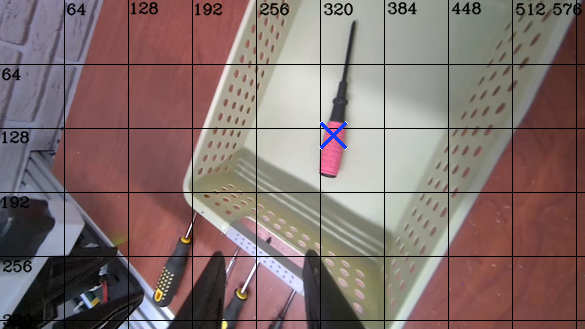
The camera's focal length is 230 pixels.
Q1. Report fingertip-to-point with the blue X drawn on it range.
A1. About 0.170 m.

